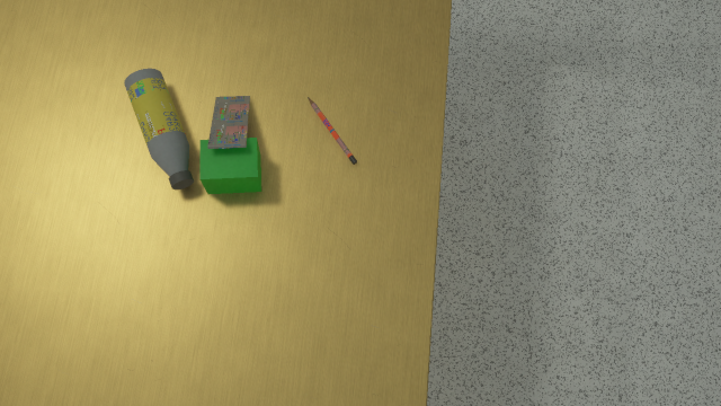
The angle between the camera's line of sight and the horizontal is 73°.
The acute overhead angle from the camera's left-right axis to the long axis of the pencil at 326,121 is 55°.
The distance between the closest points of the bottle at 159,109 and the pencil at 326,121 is 18.0 centimeters.
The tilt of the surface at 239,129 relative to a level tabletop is 36°.
